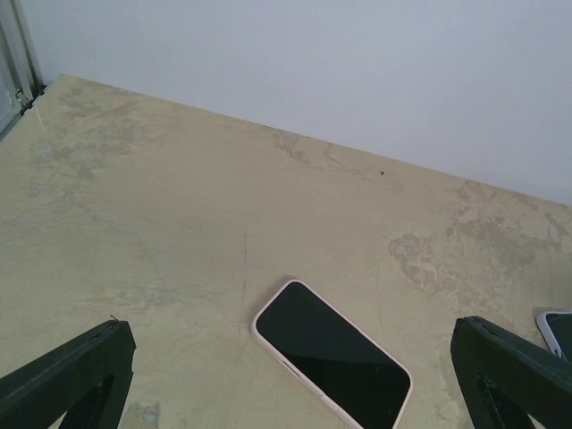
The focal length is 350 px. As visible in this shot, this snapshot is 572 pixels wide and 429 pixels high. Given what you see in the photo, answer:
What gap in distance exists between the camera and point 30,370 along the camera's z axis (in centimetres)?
6.5

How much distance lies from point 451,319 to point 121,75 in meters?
0.507

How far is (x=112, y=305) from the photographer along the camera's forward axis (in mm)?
297

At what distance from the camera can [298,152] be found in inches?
19.29

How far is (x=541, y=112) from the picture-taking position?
1.563 ft

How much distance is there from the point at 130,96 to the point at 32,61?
12.0cm

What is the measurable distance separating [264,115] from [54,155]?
0.262 metres

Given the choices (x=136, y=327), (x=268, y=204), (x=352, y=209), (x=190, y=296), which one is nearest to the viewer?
(x=136, y=327)

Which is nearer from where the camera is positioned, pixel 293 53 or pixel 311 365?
pixel 311 365

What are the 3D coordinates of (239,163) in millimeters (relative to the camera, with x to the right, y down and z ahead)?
(-60, -67, 445)

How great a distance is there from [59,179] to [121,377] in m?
0.338

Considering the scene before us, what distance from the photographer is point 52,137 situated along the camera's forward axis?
38.6 cm

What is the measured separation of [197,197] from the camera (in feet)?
1.289

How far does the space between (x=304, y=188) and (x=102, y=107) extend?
10.80 inches

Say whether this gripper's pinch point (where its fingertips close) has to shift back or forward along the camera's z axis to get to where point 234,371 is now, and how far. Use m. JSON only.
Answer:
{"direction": "forward", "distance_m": 0.198}

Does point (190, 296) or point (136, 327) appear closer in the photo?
point (136, 327)

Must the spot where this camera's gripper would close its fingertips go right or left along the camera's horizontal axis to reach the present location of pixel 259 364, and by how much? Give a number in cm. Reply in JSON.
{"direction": "left", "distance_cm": 2.5}

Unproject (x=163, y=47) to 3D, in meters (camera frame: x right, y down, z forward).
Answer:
(-0.152, -0.206, 0.425)

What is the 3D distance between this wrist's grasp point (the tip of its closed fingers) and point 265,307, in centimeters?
23.6

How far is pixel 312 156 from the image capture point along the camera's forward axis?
49.4 centimetres

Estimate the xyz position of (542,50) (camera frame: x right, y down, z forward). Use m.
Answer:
(0.304, -0.196, 0.411)

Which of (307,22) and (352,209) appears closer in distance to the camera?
(307,22)

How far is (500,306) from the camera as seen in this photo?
1.391 feet

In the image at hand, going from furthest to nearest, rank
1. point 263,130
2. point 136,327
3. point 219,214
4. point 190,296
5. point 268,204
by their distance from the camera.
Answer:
1. point 263,130
2. point 268,204
3. point 219,214
4. point 190,296
5. point 136,327

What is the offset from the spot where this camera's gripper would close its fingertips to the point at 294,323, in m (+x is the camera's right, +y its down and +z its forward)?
(0.005, 0.066, 0.228)

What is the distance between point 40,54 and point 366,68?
41.1 cm

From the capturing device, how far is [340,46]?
41.7 cm
